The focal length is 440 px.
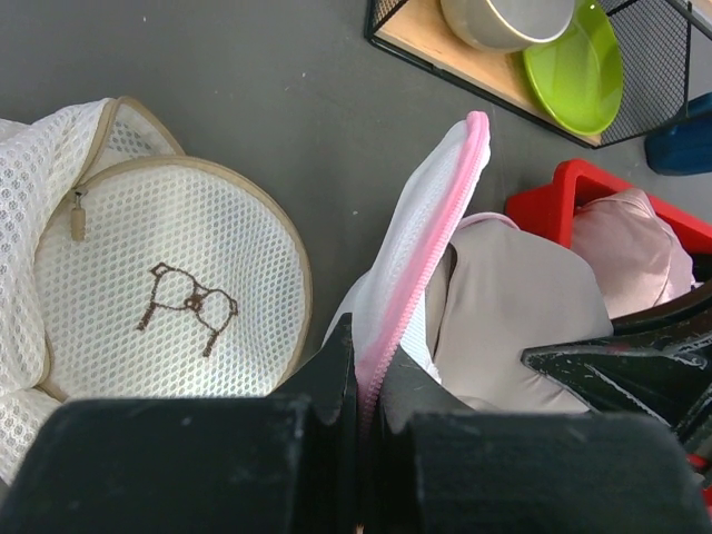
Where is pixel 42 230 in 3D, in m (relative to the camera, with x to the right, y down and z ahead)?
(-0.144, -0.017, 0.194)

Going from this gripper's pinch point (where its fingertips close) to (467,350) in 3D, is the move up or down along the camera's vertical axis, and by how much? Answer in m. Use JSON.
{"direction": "down", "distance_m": 0.030}

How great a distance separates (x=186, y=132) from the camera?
27.5 cm

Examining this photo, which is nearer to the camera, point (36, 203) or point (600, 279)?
point (36, 203)

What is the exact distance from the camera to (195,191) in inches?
9.92

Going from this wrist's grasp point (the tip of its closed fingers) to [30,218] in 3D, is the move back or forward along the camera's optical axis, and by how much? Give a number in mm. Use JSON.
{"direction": "forward", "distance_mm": 25}

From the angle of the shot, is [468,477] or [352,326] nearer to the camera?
[468,477]

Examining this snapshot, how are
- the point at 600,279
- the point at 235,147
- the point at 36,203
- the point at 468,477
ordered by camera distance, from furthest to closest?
the point at 600,279
the point at 235,147
the point at 36,203
the point at 468,477

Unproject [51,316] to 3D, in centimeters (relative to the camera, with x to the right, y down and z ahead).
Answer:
(-14.9, 2.3, 20.7)

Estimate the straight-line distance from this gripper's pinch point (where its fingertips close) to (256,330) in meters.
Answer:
0.140

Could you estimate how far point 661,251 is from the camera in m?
0.321

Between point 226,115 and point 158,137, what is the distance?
0.176ft

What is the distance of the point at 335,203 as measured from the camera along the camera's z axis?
12.77 inches

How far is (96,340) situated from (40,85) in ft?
0.480

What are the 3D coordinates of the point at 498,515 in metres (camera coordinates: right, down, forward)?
(0.009, 0.017, 0.029)

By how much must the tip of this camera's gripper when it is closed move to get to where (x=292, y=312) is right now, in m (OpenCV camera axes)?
(-0.047, 0.010, 0.139)

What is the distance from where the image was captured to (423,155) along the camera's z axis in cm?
36.7

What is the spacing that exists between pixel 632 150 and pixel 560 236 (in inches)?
11.50

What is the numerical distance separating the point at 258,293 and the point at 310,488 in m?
0.237

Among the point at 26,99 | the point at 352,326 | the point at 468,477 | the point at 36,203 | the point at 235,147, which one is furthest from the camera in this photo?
the point at 235,147

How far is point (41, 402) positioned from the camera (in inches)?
7.33

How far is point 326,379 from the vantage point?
0.089 metres

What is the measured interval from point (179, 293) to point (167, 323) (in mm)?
18

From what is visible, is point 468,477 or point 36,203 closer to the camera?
point 468,477

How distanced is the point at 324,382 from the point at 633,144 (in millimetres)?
584

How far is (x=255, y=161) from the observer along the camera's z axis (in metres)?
0.296

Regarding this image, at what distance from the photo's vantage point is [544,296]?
239mm
